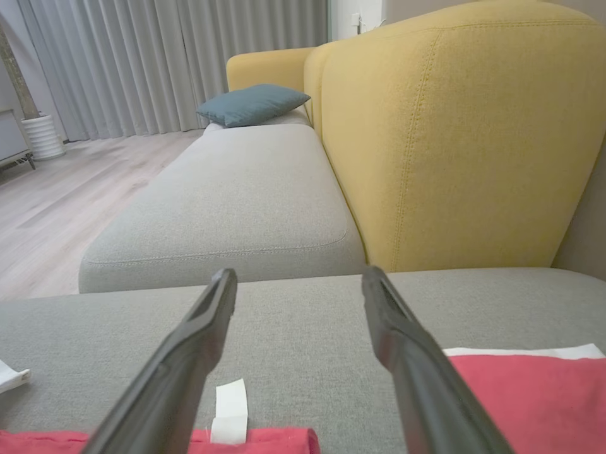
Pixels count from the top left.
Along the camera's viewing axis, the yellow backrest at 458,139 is 42.4 cm out.
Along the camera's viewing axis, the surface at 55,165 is 264.3 cm out.
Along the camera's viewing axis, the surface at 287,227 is 59.6 cm out.
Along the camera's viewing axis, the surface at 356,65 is 70.8 cm out.
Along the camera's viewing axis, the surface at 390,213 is 51.4 cm out.
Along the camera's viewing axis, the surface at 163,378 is 6.5 cm out.
